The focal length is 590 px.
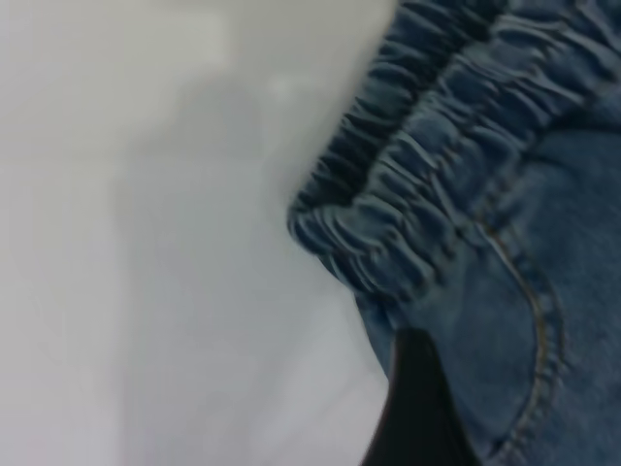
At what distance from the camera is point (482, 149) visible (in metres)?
0.199

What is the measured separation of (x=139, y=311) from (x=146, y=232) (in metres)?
0.031

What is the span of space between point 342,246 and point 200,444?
106 mm

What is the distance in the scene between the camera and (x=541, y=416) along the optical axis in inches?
9.65

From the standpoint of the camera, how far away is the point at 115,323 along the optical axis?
219 mm

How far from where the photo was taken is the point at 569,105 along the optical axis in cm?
19.7

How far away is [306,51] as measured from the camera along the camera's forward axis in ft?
0.640

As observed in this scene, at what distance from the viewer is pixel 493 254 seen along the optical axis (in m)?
0.216

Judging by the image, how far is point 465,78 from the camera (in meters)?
0.190

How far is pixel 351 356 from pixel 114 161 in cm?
11.4

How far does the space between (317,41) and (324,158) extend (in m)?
0.038

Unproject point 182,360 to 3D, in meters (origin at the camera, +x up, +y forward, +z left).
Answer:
(-0.046, 0.227, 0.051)

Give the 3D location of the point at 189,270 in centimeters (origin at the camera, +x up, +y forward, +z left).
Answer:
(-1.1, 21.5, 4.6)

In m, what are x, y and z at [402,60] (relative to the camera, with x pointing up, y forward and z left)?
(0.058, 0.194, -0.028)

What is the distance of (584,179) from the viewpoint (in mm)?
210

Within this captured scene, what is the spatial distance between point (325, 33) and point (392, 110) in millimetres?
33

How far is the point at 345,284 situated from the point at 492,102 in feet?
0.258

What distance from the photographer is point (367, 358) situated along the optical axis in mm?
235
